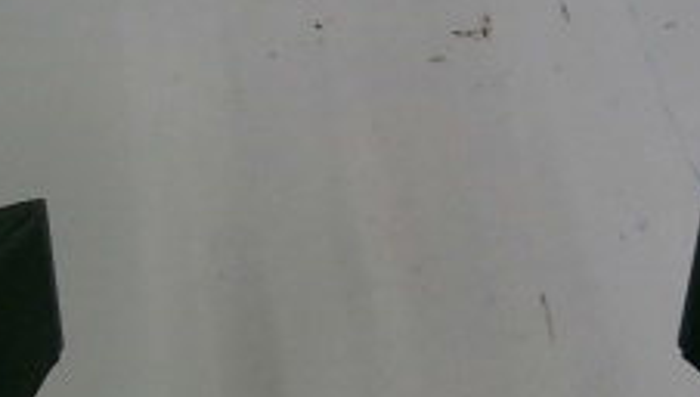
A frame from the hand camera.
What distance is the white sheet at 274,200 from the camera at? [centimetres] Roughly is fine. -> That's 21 centimetres.
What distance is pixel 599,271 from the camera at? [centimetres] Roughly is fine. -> That's 22 centimetres.
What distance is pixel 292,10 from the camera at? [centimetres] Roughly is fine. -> That's 22 centimetres.
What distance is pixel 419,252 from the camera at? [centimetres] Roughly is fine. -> That's 21 centimetres.
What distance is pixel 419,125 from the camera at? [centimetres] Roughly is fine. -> That's 22 centimetres.
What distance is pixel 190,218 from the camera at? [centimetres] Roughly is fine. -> That's 20 centimetres.
